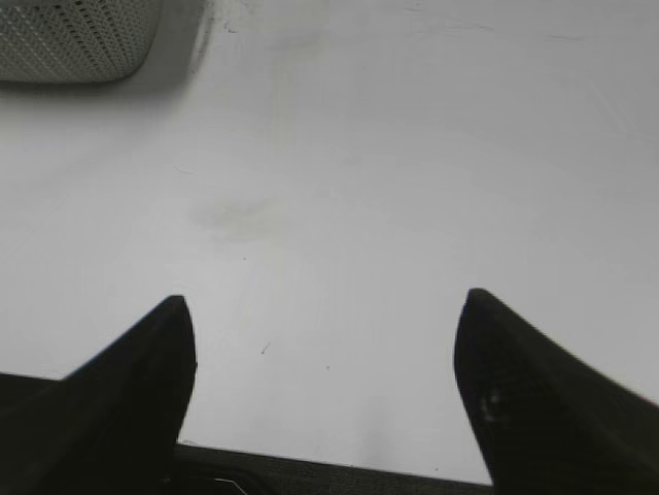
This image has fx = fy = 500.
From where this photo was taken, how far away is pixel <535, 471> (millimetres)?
83 millimetres
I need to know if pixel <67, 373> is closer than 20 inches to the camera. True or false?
true
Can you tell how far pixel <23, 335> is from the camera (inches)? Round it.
12 inches
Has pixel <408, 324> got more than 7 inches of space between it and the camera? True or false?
true
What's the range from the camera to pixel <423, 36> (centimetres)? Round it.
39 centimetres
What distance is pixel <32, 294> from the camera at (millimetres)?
311 millimetres
